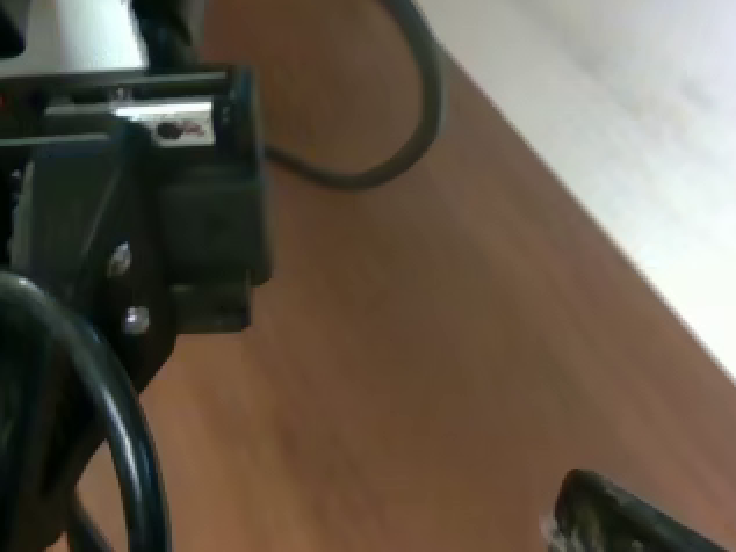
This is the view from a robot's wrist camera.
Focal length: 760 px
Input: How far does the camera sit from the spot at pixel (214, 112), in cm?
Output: 16.3 centimetres
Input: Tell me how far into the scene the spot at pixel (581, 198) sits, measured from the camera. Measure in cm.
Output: 86.6 centimetres
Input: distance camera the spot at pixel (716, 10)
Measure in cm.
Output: 69.9 centimetres
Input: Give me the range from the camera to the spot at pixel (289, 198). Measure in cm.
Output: 74.1 centimetres
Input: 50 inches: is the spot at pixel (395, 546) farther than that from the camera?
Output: No
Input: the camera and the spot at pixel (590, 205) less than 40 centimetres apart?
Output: No
